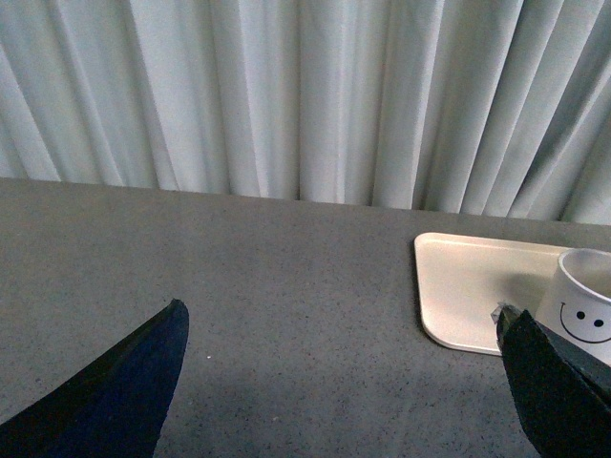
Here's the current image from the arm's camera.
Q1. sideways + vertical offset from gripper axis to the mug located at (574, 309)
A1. Right 9.9 inches, down 6.9 inches.

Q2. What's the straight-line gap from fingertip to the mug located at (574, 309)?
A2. 14.5 inches.

